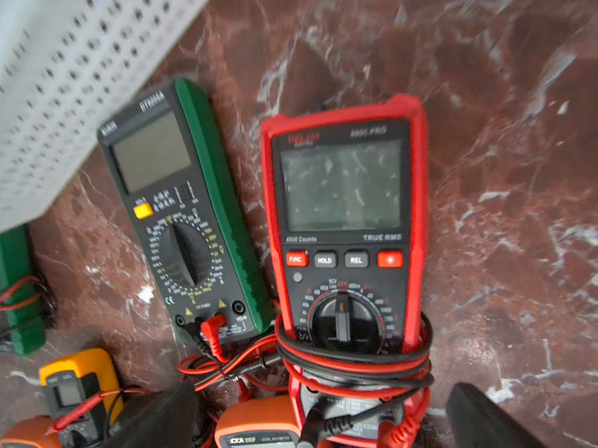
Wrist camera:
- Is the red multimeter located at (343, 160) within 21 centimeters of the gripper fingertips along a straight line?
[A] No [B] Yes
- [B] Yes
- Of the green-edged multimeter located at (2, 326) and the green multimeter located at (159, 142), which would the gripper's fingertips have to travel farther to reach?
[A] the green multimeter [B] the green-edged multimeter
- [B] the green-edged multimeter
